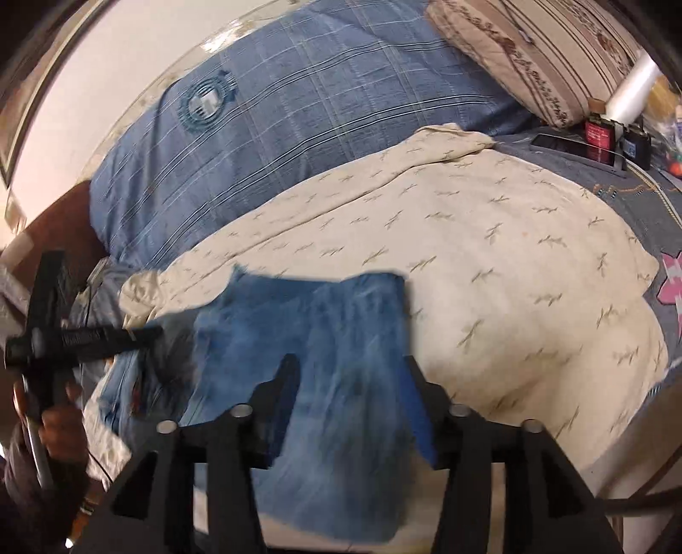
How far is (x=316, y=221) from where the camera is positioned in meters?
0.343

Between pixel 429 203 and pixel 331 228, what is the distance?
0.120 m

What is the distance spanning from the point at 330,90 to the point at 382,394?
50.1 cm

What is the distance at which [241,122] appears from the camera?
0.418 metres

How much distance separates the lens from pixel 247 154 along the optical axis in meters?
0.445

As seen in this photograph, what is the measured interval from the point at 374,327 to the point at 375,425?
0.206ft

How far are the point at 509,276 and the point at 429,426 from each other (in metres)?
0.136

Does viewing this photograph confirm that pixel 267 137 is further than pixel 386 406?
Yes

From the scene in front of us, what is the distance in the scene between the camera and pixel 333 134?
16.68 inches

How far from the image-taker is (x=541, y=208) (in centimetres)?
18.3

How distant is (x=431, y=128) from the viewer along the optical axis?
37.8cm

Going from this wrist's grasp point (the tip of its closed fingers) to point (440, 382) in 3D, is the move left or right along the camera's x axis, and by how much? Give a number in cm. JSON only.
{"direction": "right", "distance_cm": 5.6}

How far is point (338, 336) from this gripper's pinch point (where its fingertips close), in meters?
0.048

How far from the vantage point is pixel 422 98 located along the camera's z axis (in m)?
0.374

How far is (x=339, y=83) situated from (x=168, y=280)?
0.527 metres

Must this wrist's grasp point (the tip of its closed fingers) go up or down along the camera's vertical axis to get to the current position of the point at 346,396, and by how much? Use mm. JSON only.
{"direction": "down", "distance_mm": 28}

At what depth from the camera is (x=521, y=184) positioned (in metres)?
0.217

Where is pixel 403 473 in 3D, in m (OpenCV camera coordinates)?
(0.033, 0.103, 0.119)

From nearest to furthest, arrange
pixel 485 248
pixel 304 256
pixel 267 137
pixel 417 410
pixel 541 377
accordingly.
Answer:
1. pixel 417 410
2. pixel 541 377
3. pixel 485 248
4. pixel 304 256
5. pixel 267 137

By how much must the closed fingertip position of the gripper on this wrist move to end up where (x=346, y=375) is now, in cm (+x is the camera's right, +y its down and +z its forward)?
(0.0, 1.6, 2.9)

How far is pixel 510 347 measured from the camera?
0.134 meters

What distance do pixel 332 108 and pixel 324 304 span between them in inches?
15.97

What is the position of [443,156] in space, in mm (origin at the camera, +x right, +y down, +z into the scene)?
(135, -183, 308)

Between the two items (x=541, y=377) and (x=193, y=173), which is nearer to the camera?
(x=541, y=377)

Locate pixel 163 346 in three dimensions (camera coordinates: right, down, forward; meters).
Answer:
(-0.213, 0.066, 0.250)

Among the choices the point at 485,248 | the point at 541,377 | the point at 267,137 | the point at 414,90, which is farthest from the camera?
the point at 267,137

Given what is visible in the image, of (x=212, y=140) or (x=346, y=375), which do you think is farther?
(x=212, y=140)
